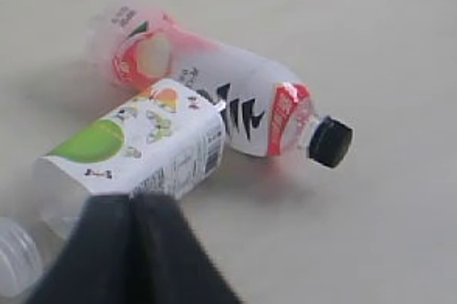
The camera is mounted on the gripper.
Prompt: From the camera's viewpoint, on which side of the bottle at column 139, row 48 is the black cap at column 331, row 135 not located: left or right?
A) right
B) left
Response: B

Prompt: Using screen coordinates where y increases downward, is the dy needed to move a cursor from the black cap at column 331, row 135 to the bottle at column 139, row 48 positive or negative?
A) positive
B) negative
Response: B

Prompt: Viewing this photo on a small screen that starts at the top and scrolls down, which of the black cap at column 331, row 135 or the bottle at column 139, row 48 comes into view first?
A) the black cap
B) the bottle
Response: B

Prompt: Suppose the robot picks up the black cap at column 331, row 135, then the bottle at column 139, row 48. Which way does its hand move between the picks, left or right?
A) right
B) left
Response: B

